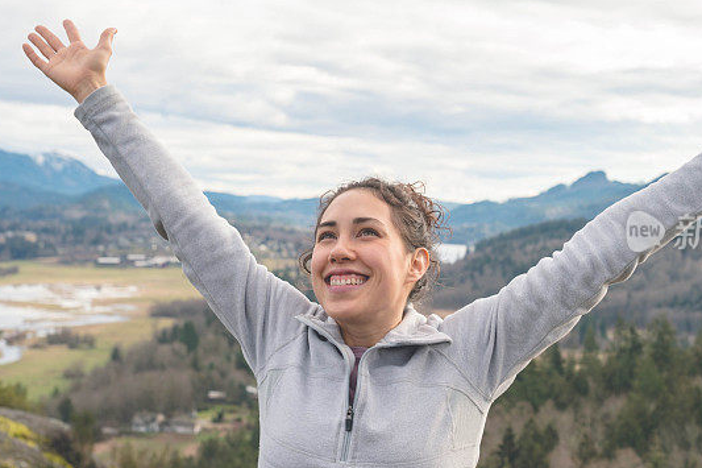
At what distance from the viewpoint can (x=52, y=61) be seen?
272cm

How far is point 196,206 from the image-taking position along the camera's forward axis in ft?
8.36

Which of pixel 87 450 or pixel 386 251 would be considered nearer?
pixel 386 251

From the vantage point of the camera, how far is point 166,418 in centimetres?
7138

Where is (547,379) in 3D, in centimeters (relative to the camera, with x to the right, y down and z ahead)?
(1378, 1018, 5289)

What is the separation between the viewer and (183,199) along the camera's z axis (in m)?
2.53

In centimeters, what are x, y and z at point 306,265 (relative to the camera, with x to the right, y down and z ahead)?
(-17, 12, 294)

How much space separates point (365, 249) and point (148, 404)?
76.3 m

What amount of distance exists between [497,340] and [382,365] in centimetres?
36

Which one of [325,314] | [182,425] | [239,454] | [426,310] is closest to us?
[325,314]

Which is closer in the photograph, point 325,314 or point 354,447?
point 354,447

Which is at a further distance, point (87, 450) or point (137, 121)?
point (87, 450)

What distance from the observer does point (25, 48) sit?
274cm

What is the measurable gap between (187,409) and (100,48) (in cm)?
7504

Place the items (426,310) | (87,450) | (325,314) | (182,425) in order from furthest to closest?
(182,425) → (87,450) → (426,310) → (325,314)

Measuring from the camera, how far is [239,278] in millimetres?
2533

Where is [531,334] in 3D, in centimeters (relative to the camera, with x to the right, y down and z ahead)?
(54, 30, 227)

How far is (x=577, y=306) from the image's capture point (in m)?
2.21

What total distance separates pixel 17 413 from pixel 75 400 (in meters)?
61.8

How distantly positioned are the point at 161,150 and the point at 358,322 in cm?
90

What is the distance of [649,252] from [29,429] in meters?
13.8

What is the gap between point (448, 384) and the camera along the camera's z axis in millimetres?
2220

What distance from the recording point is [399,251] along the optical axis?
2.43 metres
